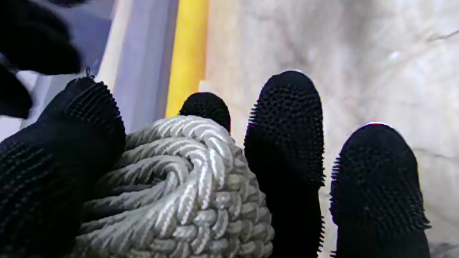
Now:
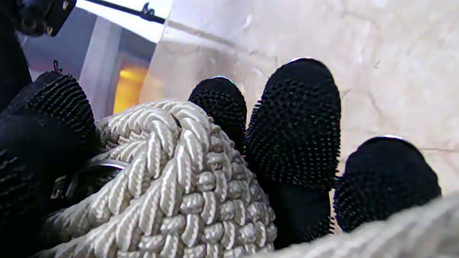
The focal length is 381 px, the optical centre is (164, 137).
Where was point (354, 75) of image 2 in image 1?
out of view
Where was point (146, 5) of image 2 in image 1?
out of view
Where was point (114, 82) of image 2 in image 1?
out of view
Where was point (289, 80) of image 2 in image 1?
on the gripper
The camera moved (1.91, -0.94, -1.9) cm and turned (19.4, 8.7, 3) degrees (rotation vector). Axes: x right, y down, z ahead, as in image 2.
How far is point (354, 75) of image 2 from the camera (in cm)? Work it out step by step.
In image 1: out of view, so can't triangulate
Depth by eye ~ 22.3 cm
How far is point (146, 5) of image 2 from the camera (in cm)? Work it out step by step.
In image 1: out of view, so can't triangulate
Depth by eye ~ 102.4 cm
